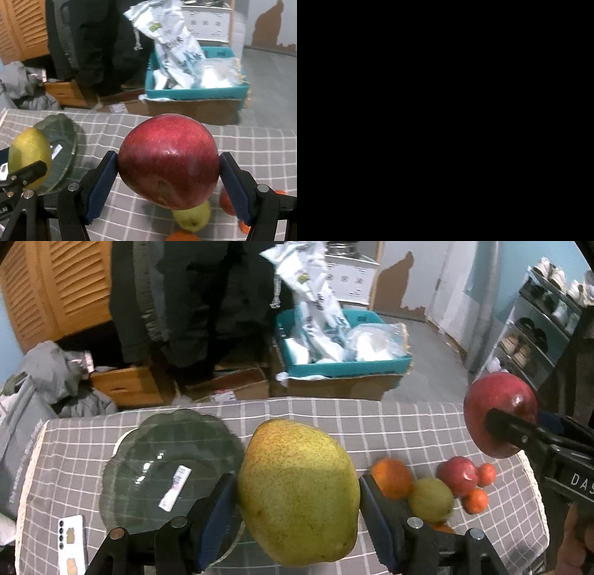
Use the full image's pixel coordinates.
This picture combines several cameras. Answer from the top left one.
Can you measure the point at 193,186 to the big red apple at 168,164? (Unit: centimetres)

roughly 2.0 cm

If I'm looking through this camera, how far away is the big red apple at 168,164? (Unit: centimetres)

Looks like 8.6 cm.

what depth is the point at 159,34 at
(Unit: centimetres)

Roughly 48.1 cm.

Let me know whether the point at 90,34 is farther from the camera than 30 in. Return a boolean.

False

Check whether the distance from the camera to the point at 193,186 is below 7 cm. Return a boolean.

False

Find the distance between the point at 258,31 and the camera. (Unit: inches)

Roughly 45.5 in from the viewpoint.

